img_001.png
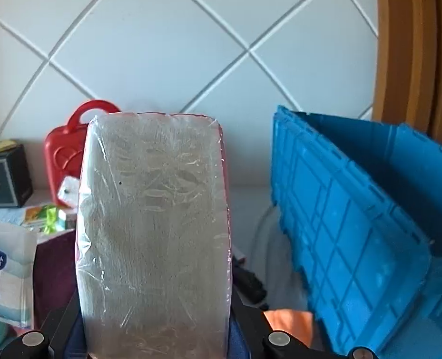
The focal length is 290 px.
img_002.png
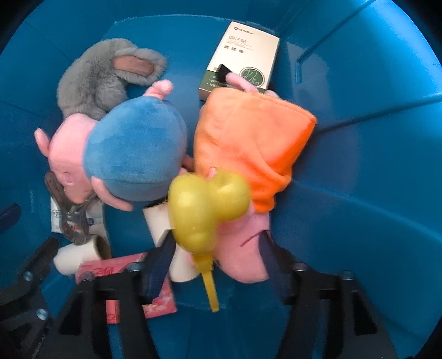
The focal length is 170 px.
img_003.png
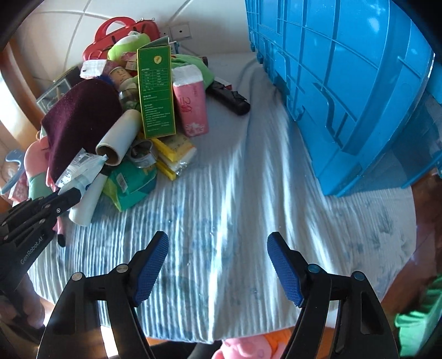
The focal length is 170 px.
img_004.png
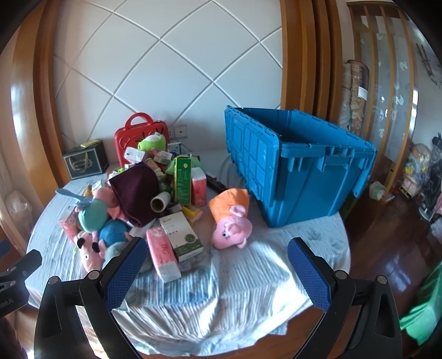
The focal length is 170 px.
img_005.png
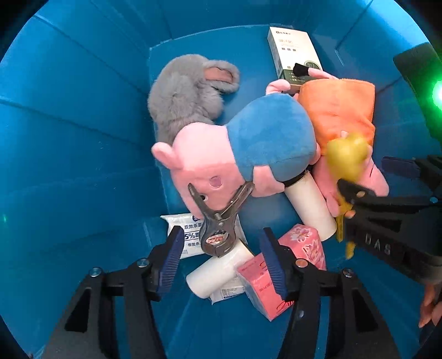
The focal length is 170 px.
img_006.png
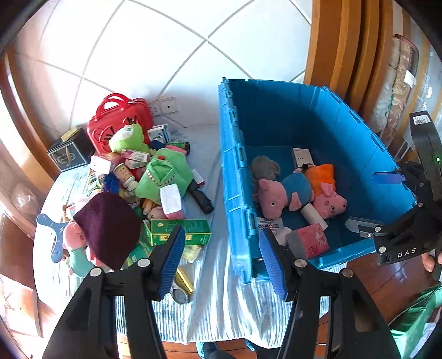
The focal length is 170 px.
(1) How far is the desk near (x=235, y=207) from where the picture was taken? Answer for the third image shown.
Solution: 0.24 m from the camera.
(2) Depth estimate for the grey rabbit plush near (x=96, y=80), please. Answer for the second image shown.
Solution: Close to 0.13 m.
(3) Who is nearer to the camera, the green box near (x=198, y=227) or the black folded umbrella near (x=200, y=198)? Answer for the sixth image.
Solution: Closer: the green box
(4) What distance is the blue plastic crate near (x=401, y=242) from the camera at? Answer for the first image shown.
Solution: About 0.23 m.
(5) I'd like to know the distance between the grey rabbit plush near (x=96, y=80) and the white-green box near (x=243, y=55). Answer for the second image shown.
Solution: Close to 0.17 m.
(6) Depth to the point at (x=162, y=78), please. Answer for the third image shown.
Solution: Somewhere near 0.21 m.
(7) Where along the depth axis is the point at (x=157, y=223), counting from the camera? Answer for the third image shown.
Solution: That's 0.24 m.
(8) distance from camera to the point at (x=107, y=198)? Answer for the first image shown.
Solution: It's about 0.09 m away.
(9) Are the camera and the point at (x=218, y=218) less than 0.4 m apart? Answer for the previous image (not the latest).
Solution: Yes.
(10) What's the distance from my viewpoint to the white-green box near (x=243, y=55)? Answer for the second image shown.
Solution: Roughly 0.14 m from the viewpoint.
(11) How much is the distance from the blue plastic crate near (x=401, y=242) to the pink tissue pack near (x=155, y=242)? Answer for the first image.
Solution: That's roughly 0.24 m.
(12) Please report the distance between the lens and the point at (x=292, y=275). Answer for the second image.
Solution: 0.07 m from the camera.
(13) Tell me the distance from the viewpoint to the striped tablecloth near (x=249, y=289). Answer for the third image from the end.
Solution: It's roughly 0.35 m from the lens.
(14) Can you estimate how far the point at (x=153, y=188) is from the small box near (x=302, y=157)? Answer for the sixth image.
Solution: Approximately 0.52 m.
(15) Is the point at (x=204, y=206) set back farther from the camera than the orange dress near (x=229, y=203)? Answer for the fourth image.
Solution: Yes.
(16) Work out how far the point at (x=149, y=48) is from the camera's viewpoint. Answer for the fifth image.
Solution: Its depth is about 0.24 m.
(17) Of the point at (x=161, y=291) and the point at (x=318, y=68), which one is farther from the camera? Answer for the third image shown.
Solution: Looks like the point at (x=161, y=291).
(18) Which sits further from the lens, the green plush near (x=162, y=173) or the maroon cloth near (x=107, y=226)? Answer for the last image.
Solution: It's the green plush.
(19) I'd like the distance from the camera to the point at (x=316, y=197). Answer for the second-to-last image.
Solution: I'd say 0.19 m.
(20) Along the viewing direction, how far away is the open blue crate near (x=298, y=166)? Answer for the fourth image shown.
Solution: Approximately 0.36 m.
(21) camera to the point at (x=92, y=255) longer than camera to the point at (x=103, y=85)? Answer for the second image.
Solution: Yes.
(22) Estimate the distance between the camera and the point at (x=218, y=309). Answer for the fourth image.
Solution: Around 0.36 m.
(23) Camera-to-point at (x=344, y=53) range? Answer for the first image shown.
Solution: Estimated at 0.84 m.
